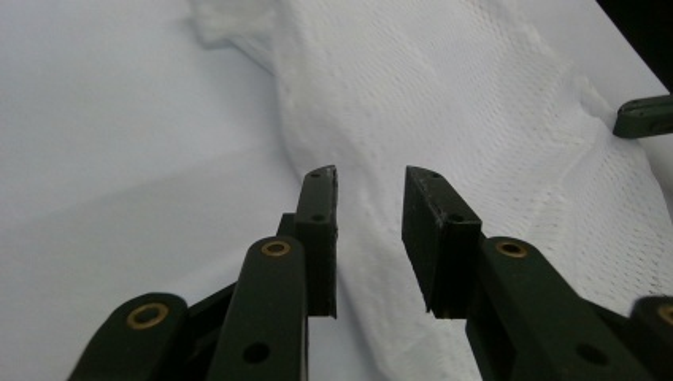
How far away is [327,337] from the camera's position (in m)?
0.13

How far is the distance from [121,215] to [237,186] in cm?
4.1

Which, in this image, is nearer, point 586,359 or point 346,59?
point 586,359

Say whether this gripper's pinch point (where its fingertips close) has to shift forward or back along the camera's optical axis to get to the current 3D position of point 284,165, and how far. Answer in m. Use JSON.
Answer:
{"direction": "forward", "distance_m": 0.039}

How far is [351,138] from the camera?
171 mm

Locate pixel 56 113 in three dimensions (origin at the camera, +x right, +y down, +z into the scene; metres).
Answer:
(-0.098, -0.027, 0.119)

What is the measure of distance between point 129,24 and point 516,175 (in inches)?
8.72

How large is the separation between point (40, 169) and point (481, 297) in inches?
5.37

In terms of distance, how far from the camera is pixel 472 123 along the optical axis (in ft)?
0.72

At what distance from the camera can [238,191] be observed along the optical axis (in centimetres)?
13.6

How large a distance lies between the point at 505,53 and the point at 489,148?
0.10 m

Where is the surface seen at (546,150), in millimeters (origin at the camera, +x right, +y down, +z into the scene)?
(147, -28, 239)

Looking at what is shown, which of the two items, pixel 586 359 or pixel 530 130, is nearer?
pixel 586 359

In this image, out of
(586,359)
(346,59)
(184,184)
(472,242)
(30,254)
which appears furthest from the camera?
(346,59)

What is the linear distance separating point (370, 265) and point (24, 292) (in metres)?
0.12

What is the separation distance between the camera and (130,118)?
0.13 meters

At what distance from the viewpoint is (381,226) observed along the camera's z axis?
15.9 centimetres

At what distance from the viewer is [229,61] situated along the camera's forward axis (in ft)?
0.52

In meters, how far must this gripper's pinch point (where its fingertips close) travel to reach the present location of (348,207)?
0.05

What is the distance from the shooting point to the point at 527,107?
0.25 m

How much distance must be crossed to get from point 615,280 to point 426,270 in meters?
0.21

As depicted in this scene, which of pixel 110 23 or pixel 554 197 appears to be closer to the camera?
pixel 110 23

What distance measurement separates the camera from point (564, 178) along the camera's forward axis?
0.763ft

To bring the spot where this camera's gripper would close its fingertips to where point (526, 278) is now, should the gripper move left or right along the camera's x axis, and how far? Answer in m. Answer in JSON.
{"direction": "right", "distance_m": 0.026}

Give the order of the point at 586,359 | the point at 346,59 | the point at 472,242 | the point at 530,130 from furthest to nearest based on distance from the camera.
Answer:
the point at 530,130 > the point at 346,59 > the point at 472,242 > the point at 586,359

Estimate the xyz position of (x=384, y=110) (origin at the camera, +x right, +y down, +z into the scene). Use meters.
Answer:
(0.026, -0.044, 0.189)

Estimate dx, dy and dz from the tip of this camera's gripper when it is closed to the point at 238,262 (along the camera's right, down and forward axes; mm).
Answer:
(-46, 24, 14)
